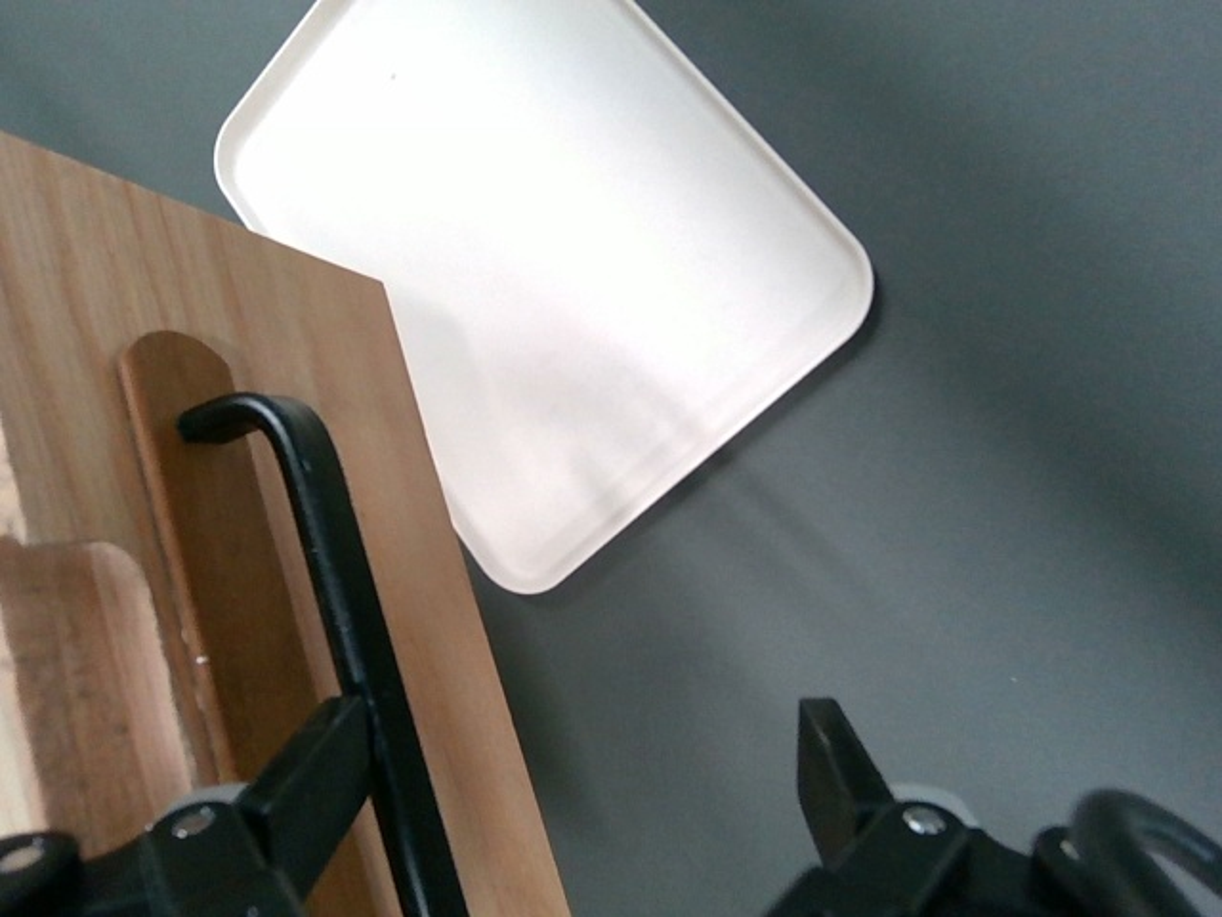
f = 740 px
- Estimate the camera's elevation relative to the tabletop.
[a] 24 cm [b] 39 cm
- [b]
